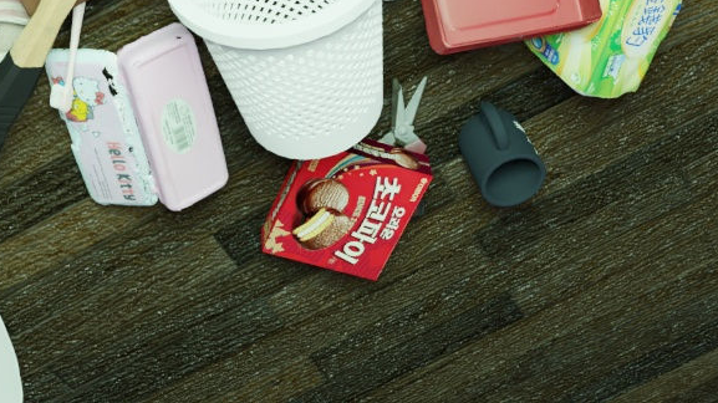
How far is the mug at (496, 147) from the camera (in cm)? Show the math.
Edges: (480, 103), (535, 194)
Real size ~ 11.2 cm
Size in pixels = sqrt((535 - 480)**2 + (194 - 103)**2) = 106 px
Focal length ~ 1140 px
Distance from the camera = focal length * real size / size in pixels = 1140 * 11.2 / 106 = 120.5 cm
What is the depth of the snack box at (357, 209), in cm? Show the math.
Edges: (282, 184), (413, 217)
Real size ~ 14.4 cm
Size in pixels = sqrt((413 - 282)**2 + (217 - 184)**2) = 135 px
Distance from the camera = focal length * real size / size in pixels = 1140 * 14.4 / 135 = 121.6 cm
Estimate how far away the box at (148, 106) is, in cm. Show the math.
Edges: (136, 39), (177, 211)
Real size ~ 17.0 cm
Size in pixels = sqrt((177 - 136)**2 + (211 - 39)**2) = 177 px
Distance from the camera = focal length * real size / size in pixels = 1140 * 17.0 / 177 = 109.5 cm
